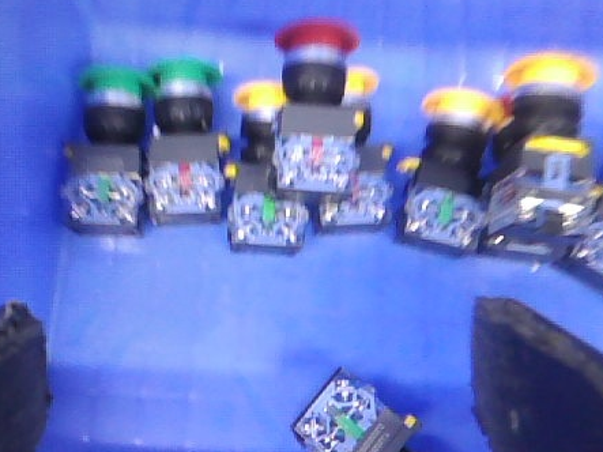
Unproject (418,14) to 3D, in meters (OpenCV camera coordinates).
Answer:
(0.060, -0.110, 0.350)

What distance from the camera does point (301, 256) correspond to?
1.054 ft

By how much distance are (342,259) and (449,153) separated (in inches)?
2.76

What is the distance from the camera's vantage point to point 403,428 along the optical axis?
28.4 cm

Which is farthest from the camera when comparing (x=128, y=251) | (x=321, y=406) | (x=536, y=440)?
(x=128, y=251)

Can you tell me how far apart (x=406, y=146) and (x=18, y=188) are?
189 millimetres

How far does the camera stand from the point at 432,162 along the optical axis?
1.024 ft

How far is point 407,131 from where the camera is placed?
1.134 feet

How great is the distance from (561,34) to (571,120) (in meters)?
0.089

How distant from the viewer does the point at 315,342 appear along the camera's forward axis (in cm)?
31.9

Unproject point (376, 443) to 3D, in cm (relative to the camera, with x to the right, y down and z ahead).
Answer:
(3.0, 8.8, 28.2)

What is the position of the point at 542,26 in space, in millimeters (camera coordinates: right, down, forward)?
(123, -102, 352)

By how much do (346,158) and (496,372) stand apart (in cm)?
17.3

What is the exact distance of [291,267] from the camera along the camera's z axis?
0.321 m

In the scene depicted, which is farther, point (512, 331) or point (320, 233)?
point (320, 233)

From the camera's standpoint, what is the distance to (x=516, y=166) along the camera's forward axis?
288 mm

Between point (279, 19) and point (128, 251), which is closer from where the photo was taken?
point (128, 251)

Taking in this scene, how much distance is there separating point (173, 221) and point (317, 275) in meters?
0.073

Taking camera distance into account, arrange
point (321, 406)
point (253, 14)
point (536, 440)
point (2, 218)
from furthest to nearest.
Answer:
point (253, 14) > point (321, 406) > point (2, 218) > point (536, 440)

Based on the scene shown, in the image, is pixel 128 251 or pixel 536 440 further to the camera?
pixel 128 251

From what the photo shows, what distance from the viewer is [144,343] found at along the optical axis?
31.6cm

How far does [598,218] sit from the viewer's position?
31.2cm

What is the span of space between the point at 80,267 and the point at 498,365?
0.236 metres
